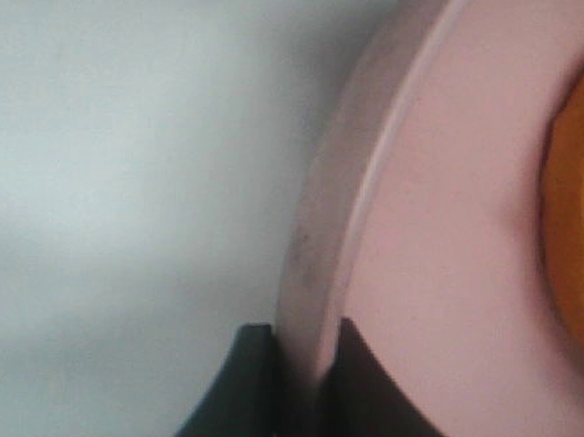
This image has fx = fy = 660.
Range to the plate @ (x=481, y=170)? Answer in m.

roughly 0.143 m

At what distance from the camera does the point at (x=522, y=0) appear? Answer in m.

roughly 0.134 m

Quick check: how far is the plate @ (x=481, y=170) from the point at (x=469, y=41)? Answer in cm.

roughly 2.8 cm

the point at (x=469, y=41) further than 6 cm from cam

yes

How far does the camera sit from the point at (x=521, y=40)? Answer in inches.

roughly 5.4 in

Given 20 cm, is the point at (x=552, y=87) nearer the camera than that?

yes

